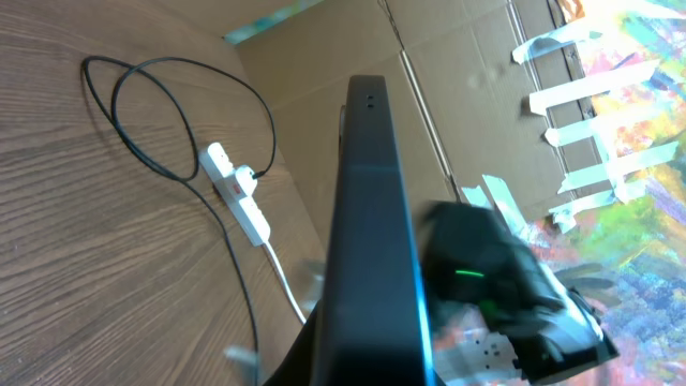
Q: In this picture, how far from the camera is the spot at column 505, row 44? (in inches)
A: about 36.9 in
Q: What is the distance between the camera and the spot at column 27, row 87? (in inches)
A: about 13.5 in
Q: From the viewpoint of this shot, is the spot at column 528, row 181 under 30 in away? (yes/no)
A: no
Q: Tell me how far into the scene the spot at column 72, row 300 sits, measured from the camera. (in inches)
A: about 12.0 in
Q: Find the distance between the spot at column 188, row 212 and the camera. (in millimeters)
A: about 514 mm
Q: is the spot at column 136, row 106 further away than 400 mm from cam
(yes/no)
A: yes
